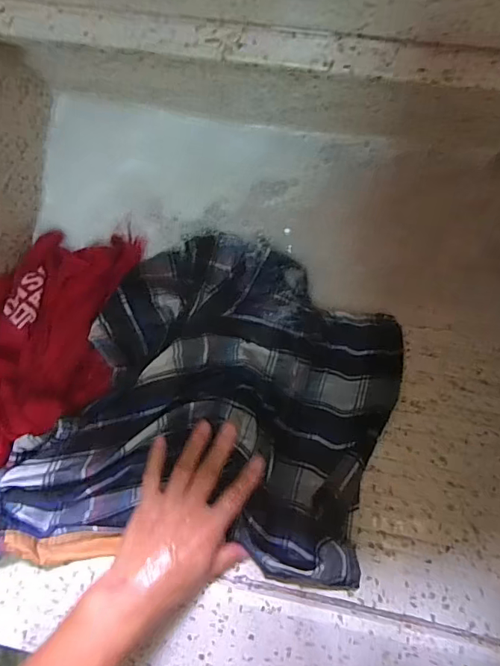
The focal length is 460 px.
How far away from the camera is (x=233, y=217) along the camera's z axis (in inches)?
21.79

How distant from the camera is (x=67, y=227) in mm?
565

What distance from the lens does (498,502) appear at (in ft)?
1.458

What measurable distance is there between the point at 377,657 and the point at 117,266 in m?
0.469

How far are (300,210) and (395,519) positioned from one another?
34.8cm

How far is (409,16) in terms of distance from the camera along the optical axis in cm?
33.4

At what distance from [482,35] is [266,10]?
153 mm

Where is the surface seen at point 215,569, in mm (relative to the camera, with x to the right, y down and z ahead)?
(-30, 206, 391)

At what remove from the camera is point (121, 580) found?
1.122 ft

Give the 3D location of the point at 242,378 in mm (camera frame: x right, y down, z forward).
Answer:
(-8, 49, 497)

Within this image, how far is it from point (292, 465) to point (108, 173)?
0.401 m

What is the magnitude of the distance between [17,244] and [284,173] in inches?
12.57

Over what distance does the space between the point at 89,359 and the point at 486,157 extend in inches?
18.56

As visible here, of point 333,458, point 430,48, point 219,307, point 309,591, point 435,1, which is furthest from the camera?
point 219,307

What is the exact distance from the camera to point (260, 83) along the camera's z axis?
0.454m

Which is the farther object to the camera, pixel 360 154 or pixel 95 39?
pixel 360 154

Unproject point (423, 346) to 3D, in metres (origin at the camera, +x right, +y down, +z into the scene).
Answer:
(0.192, 0.016, 0.522)

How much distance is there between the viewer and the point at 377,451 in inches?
18.38

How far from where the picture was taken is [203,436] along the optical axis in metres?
0.408

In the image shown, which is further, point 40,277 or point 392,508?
point 40,277

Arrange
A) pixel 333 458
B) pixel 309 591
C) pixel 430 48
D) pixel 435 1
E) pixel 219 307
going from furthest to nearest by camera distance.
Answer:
pixel 219 307, pixel 333 458, pixel 309 591, pixel 430 48, pixel 435 1

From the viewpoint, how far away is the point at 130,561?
13.86 inches
